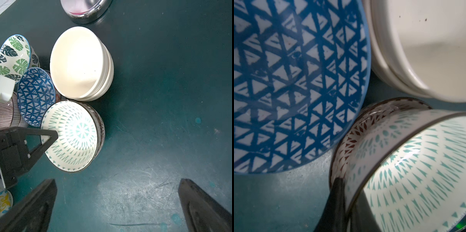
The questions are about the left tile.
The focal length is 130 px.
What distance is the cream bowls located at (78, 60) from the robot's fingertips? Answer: About 10.0 inches.
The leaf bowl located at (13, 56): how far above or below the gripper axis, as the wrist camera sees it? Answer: Up 2.3 inches.
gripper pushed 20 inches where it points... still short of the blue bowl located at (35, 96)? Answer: No.
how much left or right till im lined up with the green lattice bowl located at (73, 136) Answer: Left 3.5 inches.
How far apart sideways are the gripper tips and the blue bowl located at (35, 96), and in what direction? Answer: Left 7.8 inches.
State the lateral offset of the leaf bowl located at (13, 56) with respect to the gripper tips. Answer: Left 11.4 inches.
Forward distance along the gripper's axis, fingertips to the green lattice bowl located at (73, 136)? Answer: About 6.8 inches.
